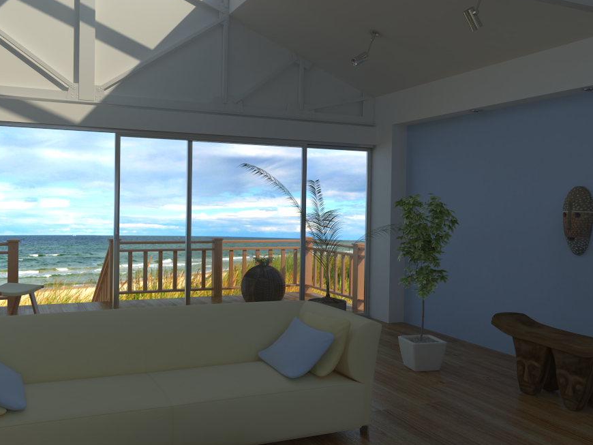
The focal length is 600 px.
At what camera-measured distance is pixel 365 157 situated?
7048mm

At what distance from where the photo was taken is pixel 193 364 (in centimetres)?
357

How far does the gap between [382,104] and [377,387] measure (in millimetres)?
3563

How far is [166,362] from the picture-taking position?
350 cm

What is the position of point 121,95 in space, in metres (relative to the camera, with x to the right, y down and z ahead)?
(-1.70, -1.24, 5.80)

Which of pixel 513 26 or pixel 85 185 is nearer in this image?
pixel 513 26

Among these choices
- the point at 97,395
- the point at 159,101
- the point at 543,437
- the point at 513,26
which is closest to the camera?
the point at 97,395

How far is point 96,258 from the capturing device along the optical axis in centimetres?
1201

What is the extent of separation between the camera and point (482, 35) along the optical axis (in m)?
4.93

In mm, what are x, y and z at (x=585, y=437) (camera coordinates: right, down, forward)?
(1642, 1222, 3518)

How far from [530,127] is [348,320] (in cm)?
286

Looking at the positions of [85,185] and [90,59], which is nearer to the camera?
[90,59]

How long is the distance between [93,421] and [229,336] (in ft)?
3.65

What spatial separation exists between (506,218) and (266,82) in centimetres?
283

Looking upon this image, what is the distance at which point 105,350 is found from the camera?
133 inches

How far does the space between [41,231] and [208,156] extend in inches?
268

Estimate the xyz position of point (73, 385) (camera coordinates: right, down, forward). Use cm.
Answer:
(-114, 83, 307)

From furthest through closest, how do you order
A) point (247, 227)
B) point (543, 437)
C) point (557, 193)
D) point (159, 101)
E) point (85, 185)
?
point (85, 185) → point (247, 227) → point (159, 101) → point (557, 193) → point (543, 437)

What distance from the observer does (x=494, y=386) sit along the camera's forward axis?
4.45m

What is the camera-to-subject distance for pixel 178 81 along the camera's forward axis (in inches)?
238

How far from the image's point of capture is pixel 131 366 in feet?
11.2

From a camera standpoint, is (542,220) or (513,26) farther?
(542,220)

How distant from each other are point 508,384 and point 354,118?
3.46 meters
